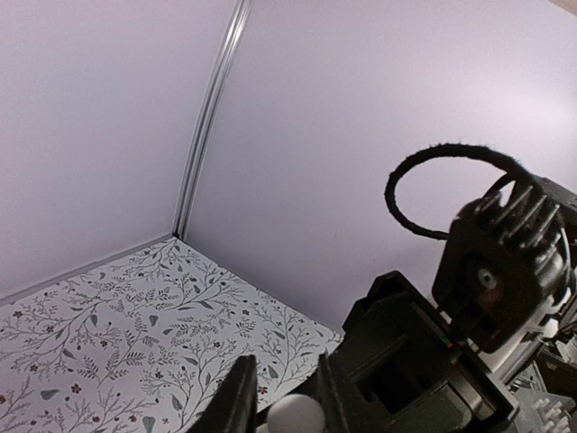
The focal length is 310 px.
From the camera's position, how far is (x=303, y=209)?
0.735 meters

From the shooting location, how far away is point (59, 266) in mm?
532

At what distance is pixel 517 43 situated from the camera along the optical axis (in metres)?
0.459

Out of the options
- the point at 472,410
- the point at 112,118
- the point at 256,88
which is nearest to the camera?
the point at 472,410

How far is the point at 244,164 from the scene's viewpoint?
0.776 metres

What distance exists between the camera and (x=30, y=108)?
14.22 inches

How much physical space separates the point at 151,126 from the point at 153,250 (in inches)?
12.30

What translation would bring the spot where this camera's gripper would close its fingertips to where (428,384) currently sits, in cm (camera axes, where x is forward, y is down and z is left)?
(1.3, 2.1, -6.0)

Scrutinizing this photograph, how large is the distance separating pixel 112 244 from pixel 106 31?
1.592ft

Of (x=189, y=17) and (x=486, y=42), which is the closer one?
(x=486, y=42)

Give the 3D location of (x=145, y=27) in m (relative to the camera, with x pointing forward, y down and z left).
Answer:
(0.491, -0.366, 0.278)

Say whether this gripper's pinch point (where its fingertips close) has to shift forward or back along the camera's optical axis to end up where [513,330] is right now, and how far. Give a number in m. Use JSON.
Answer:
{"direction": "back", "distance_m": 0.025}

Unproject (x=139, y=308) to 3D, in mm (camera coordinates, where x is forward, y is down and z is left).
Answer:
(549, 194, 294)

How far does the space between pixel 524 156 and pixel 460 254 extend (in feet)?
2.078

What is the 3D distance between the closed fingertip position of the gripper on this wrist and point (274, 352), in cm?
53.7

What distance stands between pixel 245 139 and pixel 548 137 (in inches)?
28.37

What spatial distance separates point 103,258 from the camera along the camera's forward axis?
2.140ft

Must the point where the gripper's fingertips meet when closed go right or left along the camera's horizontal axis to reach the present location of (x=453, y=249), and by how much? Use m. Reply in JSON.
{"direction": "right", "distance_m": 0.051}

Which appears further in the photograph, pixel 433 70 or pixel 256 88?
pixel 256 88

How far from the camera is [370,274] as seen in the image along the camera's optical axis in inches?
27.37

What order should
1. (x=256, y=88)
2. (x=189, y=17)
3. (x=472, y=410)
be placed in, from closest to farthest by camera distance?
1. (x=472, y=410)
2. (x=189, y=17)
3. (x=256, y=88)

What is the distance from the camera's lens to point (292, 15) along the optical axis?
2.128 feet

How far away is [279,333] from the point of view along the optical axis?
0.635 meters

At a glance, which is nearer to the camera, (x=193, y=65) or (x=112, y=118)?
(x=112, y=118)

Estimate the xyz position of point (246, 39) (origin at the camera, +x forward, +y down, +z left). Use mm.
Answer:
(709, -449, 102)

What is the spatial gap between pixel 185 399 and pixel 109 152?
0.494 meters

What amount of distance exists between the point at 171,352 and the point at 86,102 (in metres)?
0.482
